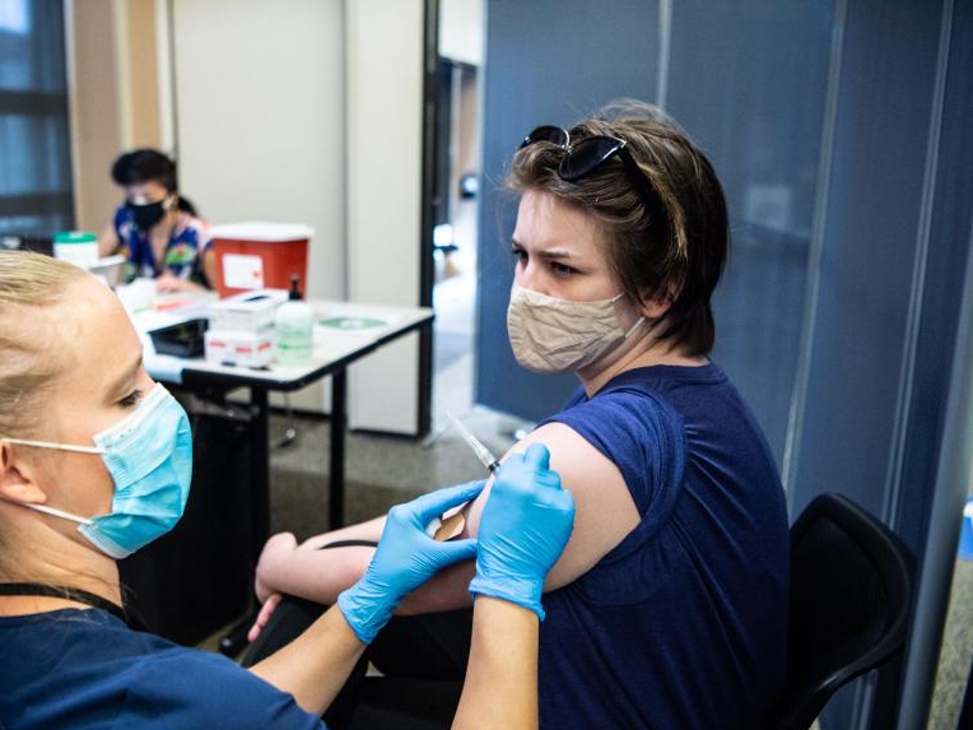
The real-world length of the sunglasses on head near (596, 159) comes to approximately 0.15 metres.
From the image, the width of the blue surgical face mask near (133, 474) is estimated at 0.17 metres.
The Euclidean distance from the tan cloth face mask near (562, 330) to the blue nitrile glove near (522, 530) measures 0.31 metres.
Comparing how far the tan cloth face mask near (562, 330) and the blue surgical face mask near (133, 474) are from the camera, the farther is the tan cloth face mask.
